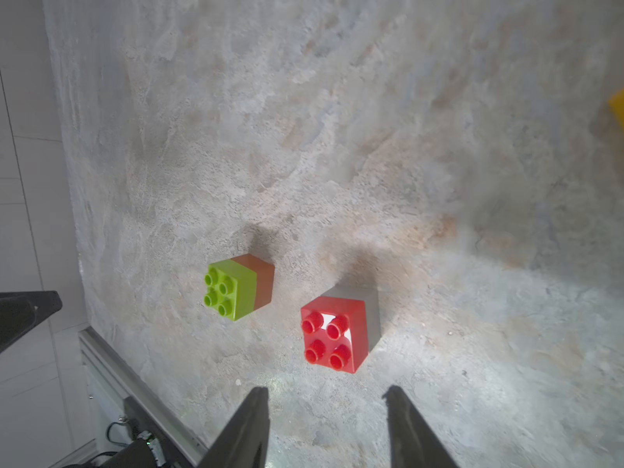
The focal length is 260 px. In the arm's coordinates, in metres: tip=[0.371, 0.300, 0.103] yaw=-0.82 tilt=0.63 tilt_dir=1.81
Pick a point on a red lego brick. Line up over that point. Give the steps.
Red lego brick: at (332, 317)
Spot straight below the gripper: (398, 315)
Gap right in the picture ≈ -0.025 m
Gap up in the picture ≈ 0.007 m
Picture right, in the arm's axes = (cos(yaw), sin(yaw)) = (cos(-0.82), sin(-0.82)) = (0.682, -0.731)
Picture up, in the arm's axes = (-sin(yaw), cos(yaw)) = (0.731, 0.682)
Move = gap right × picture right + gap up × picture up = -0.025 × (0.682, -0.731) + 0.007 × (0.731, 0.682) = (-0.012, 0.023) m
New position = tip + move = (0.371, 0.300) + (-0.012, 0.023) = (0.359, 0.323) m
Distance to move = √((-0.012)² + 0.023²) = 0.026 m
Lined up before the move (within 0.02 m)? 0.026 ≥ 0.02, so no
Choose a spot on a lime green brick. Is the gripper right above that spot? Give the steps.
Lime green brick: at (231, 280)
Spot straight below the gripper: (398, 315)
Gap right in the picture ≈ -0.107 m
Gap up in the picture ≈ 0.014 m
Picture right, in the arm's axes = (cos(yaw), sin(yaw)) = (cos(-0.82), sin(-0.82)) = (0.682, -0.731)
Picture up, in the arm's axes = (-sin(yaw), cos(yaw)) = (0.731, 0.682)
Move = gap right × picture right + gap up × picture up = -0.107 × (0.682, -0.731) + 0.014 × (0.731, 0.682) = (-0.063, 0.088) m
New position = tip + move = (0.371, 0.300) + (-0.063, 0.088) = (0.308, 0.388) m
Distance to move = √((-0.063)² + 0.088²) = 0.108 m
Lined up (within 0.02 m)? 0.108 ≥ 0.02, so no
